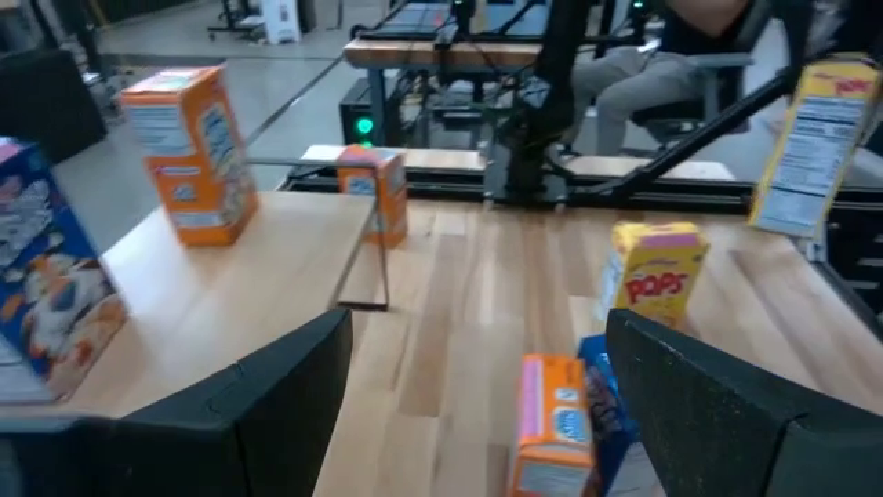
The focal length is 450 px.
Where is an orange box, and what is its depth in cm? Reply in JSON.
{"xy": [175, 104], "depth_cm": 28.8}
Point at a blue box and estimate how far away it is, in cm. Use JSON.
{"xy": [62, 311], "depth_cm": 24.0}
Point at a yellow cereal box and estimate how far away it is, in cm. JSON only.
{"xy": [654, 264], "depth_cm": 41.2}
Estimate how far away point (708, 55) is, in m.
1.842
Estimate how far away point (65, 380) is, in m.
0.242
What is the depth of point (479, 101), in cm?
300.5
